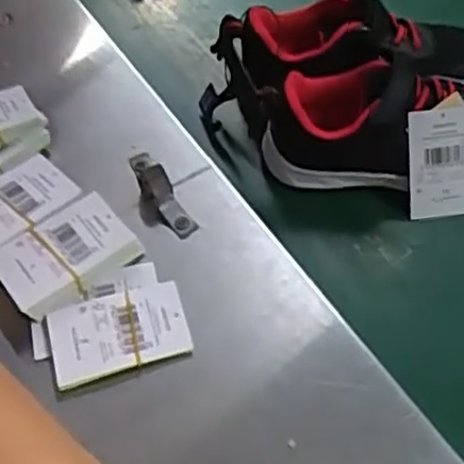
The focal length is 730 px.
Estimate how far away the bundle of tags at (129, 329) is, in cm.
43.2
